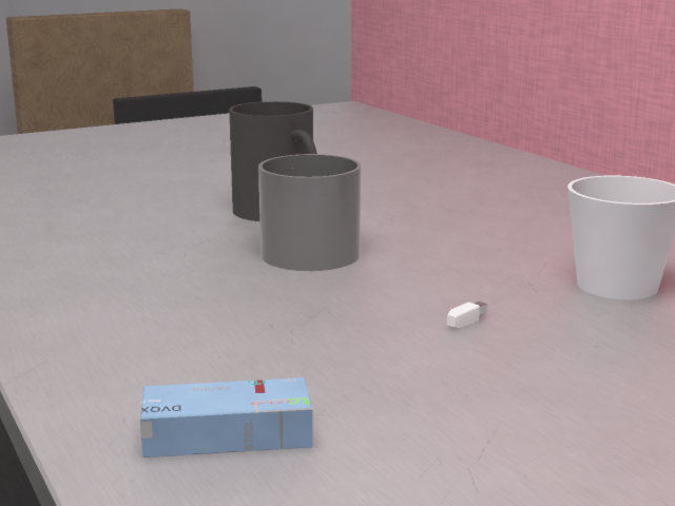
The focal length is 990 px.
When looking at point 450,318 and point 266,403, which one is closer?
point 266,403

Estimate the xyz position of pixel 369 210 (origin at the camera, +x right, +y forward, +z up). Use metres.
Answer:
(0.033, 1.035, 0.044)

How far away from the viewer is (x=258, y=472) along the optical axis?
21.25 inches

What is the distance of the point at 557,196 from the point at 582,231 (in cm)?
30.5

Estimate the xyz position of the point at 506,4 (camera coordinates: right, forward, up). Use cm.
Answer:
(21.7, 128.5, 31.9)

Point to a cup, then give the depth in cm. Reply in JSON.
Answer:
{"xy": [622, 233], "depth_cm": 76.5}

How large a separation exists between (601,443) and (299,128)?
1.643 feet

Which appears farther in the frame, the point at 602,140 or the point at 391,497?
the point at 602,140

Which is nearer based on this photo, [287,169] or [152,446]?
[152,446]

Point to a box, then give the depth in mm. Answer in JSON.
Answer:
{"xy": [226, 417], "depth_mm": 552}

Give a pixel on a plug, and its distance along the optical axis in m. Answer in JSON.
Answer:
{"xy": [465, 314], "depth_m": 0.733}

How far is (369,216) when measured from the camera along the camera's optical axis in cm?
101.2

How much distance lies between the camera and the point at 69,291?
805mm

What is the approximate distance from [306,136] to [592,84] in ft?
1.318

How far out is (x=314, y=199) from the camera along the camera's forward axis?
0.834 metres

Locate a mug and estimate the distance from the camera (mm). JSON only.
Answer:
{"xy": [310, 212], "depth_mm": 837}

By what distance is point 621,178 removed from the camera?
83.4 cm

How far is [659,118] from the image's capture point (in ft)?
3.575

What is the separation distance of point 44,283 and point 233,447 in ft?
1.100

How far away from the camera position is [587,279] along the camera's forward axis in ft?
2.626

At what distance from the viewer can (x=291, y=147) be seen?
38.41 inches
